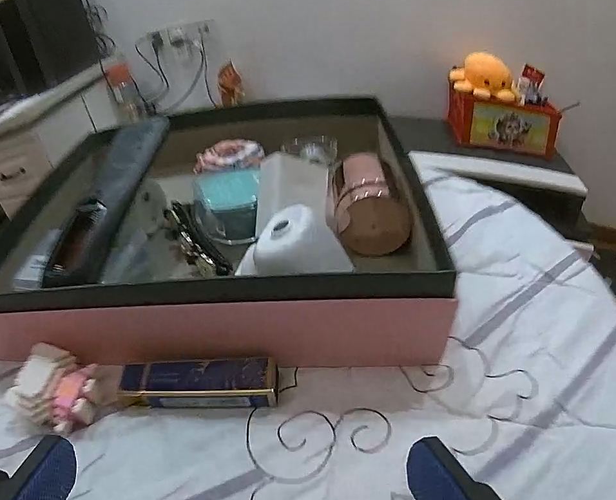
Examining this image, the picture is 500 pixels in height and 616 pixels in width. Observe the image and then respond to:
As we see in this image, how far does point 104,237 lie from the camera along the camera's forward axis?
0.204m

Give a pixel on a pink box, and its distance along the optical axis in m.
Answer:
(221,325), 0.170 m

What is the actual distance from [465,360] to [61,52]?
1.347 meters

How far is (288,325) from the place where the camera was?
0.558 feet

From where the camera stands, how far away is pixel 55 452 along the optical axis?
0.078 meters

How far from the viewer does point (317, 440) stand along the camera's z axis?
0.160 m

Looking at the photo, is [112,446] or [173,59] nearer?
[112,446]

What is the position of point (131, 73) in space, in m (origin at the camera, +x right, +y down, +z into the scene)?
(-0.604, -0.684, 1.268)

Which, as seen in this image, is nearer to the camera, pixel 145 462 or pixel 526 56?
pixel 145 462

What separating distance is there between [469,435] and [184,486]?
0.130m

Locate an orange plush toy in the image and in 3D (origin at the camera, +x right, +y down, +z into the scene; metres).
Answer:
(485,74), at (0.512, -0.513, 0.970)

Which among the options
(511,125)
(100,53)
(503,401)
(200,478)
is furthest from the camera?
(100,53)

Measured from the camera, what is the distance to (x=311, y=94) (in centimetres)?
129.7

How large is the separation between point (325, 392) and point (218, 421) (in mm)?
53

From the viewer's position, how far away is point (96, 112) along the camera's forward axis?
1.123 meters

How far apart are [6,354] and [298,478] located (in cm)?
20.1

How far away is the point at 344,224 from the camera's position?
0.235m

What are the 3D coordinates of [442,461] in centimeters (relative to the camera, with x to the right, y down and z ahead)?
(3.8, 5.2, 8.9)

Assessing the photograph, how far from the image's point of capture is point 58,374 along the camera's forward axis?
168 mm
